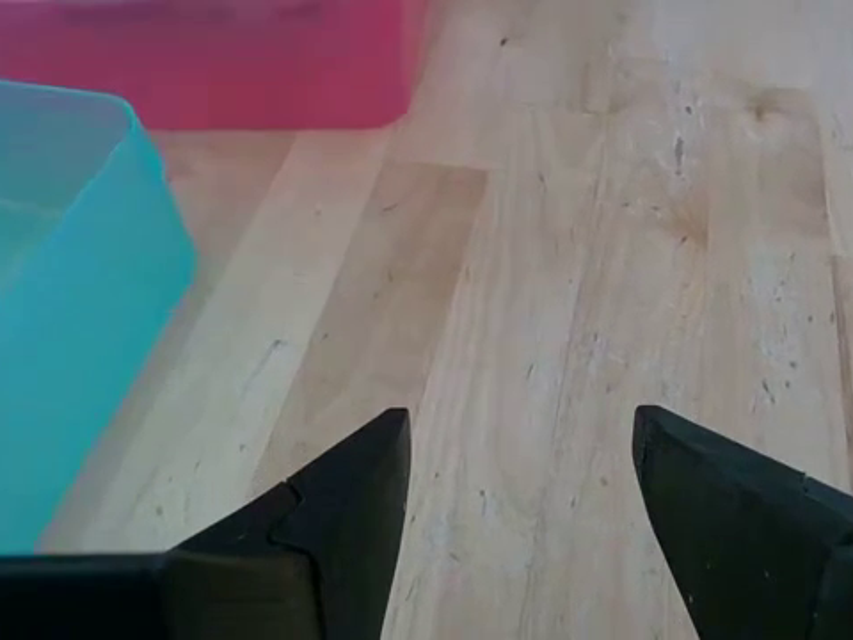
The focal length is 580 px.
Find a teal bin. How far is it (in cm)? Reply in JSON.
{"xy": [47, 255], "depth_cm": 15.7}
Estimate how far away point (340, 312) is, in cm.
21.8
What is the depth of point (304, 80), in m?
0.242
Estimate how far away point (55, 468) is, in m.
0.180
